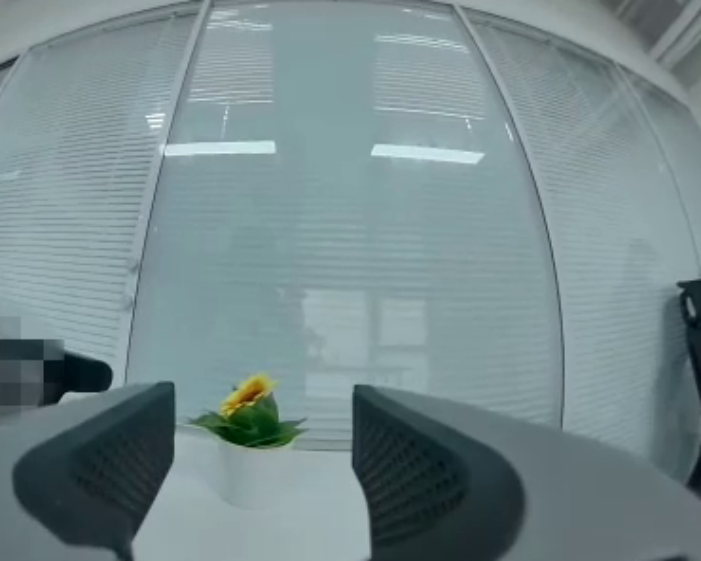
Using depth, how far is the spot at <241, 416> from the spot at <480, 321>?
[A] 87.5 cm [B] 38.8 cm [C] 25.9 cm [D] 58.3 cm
[D] 58.3 cm

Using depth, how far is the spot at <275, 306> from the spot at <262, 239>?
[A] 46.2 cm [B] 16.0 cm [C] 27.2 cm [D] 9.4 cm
[B] 16.0 cm

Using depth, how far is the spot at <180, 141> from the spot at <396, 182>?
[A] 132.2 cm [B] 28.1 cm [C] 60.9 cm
[C] 60.9 cm

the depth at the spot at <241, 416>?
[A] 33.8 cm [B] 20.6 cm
[A] 33.8 cm

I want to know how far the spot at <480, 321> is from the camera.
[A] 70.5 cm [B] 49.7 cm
[A] 70.5 cm

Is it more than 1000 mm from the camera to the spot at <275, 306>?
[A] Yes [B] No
[B] No

